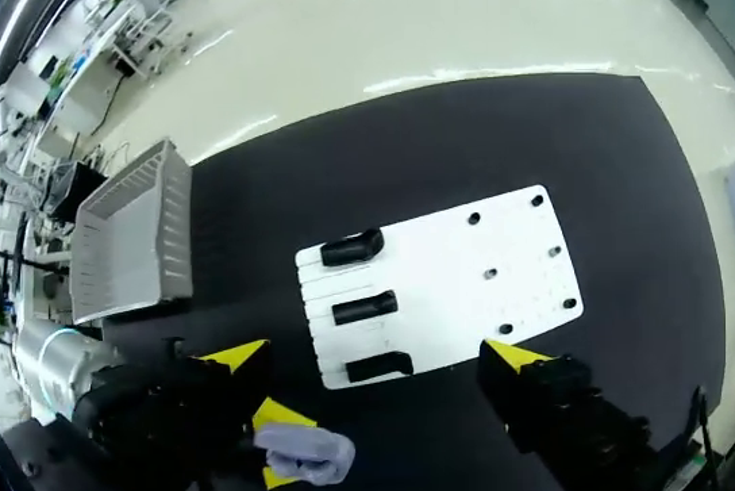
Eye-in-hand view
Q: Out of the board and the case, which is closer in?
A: case
